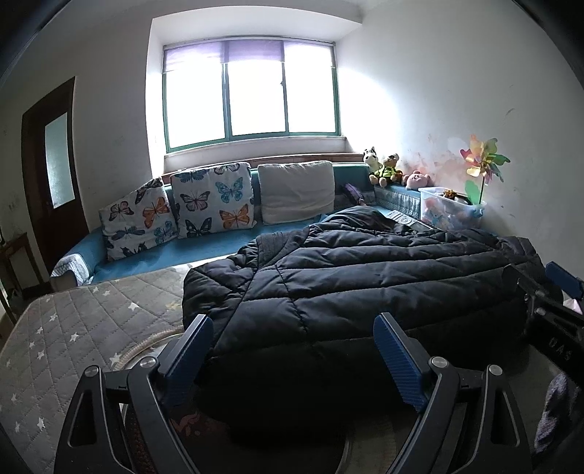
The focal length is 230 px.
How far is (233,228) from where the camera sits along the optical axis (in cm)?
215.2

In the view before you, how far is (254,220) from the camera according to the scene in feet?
7.319

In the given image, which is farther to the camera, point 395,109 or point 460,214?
point 395,109

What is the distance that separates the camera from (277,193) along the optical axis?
215.3 cm

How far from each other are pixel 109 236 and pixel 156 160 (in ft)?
3.645

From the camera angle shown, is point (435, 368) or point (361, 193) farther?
point (361, 193)

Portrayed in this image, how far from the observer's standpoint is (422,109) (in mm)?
1532

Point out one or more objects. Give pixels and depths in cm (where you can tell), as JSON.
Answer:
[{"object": "clear storage box", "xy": [450, 209]}, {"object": "grey star-patterned table cover", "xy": [73, 328]}, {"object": "pinwheel", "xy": [483, 164]}, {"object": "blue sofa", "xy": [153, 251], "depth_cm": 182.0}, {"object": "white cushion", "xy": [298, 191], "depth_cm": 215.3}, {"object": "black quilted puffer jacket", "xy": [358, 280], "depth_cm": 24.0}]

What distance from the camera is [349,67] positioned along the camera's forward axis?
7.524 feet

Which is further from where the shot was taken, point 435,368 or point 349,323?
point 349,323

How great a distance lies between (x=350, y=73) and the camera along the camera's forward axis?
2325 millimetres

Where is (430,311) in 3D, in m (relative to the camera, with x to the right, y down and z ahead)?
(0.143, 0.059, 0.188)

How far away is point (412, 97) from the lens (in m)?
1.578

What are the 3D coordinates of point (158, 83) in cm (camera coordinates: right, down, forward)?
(-175.5, -226.8, 193.9)

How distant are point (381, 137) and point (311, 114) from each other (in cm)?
125.5

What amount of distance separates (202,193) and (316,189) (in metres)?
1.130

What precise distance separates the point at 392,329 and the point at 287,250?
0.238m

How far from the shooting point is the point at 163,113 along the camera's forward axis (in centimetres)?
236.9
